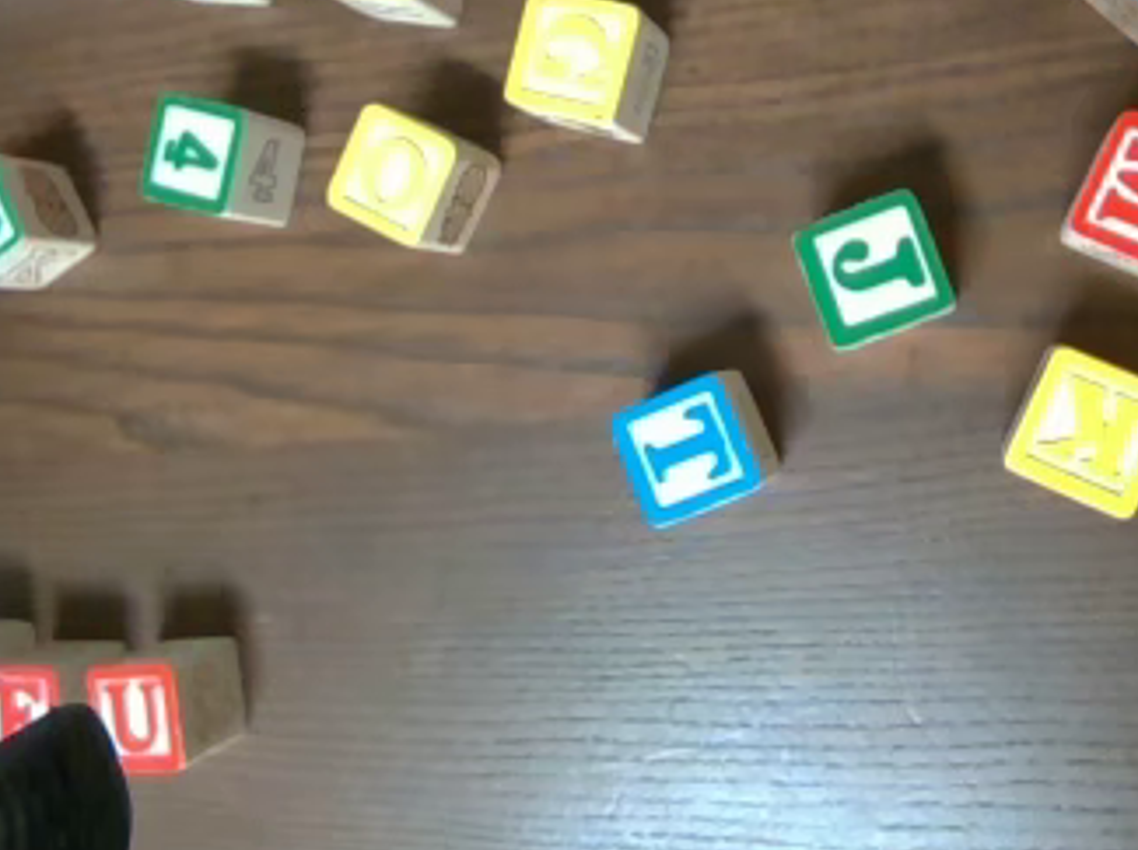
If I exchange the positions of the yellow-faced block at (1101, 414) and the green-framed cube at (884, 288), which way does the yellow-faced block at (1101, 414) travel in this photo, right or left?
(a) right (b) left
b
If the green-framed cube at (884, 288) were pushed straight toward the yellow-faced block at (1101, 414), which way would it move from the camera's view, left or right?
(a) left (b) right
b
